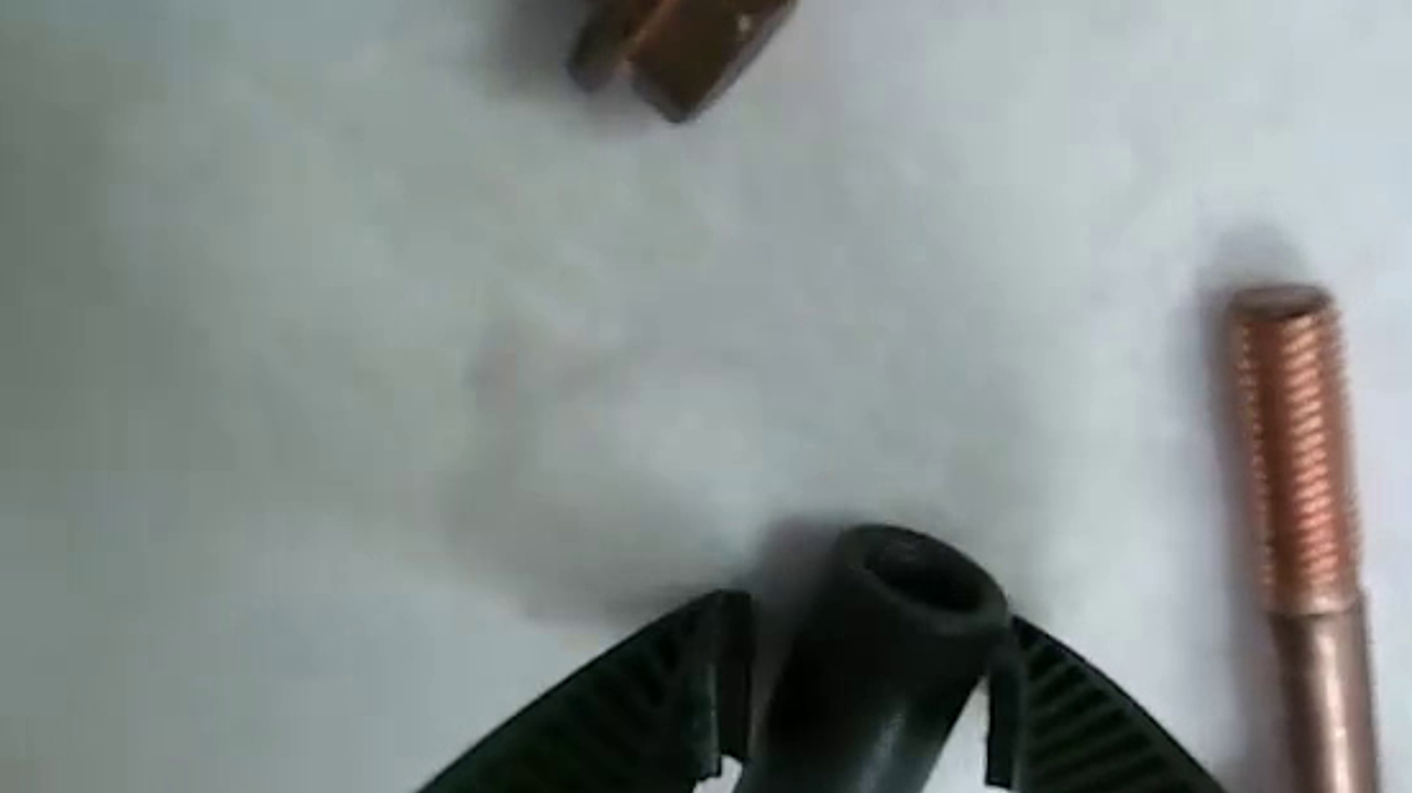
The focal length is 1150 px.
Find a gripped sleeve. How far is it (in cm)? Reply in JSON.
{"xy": [855, 781], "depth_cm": 12.3}
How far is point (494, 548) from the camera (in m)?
0.126
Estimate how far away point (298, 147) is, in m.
0.109
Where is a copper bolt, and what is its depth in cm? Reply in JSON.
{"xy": [1318, 625], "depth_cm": 11.2}
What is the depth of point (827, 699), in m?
0.121
